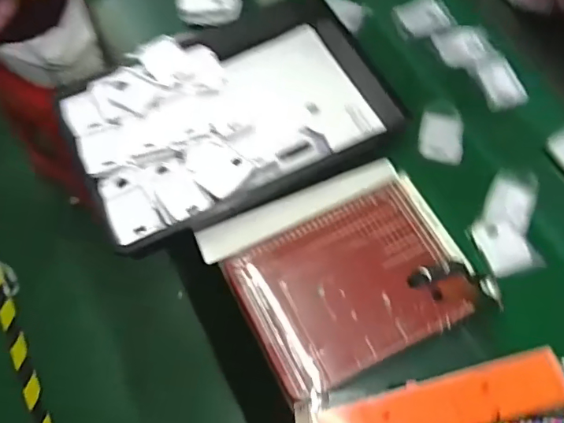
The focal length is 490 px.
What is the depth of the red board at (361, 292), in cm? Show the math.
Opposite edges: (256, 335), (450, 235)
Real size: about 34.4 cm
Apparent size = sqrt((450 - 256)^2 + (335 - 235)^2) = 218 px
Distance = focal length * real size / apparent size = 490 * 34.4 / 218 = 77.3 cm
